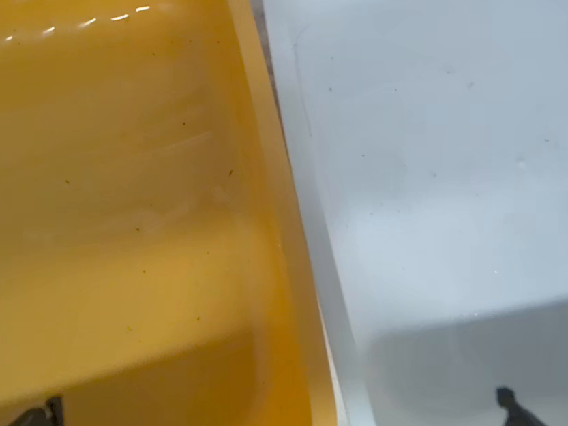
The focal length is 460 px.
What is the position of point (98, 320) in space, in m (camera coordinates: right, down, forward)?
(-0.084, 0.045, 0.207)

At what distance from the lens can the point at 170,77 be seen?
8.60 inches

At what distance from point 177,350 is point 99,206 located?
7.2 centimetres

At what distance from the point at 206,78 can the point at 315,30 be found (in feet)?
0.19

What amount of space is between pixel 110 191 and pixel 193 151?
43 millimetres

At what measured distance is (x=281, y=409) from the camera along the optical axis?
0.662 feet

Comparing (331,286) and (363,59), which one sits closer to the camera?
(331,286)

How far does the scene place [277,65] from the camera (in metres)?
0.15

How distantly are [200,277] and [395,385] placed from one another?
9.5 centimetres

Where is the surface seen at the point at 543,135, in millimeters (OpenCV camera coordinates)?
(117, -33, 209)

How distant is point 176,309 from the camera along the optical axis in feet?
0.68

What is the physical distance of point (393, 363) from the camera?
0.665ft

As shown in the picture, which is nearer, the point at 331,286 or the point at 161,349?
the point at 331,286

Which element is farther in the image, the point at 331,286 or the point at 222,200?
the point at 222,200

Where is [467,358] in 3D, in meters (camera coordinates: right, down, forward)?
(0.077, 0.057, 0.203)

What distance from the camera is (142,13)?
0.727 ft

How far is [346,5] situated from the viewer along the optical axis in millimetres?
215

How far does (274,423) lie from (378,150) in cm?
12.0

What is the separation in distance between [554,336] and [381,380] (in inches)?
2.96

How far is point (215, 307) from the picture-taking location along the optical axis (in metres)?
0.21

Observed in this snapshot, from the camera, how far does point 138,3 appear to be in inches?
8.64
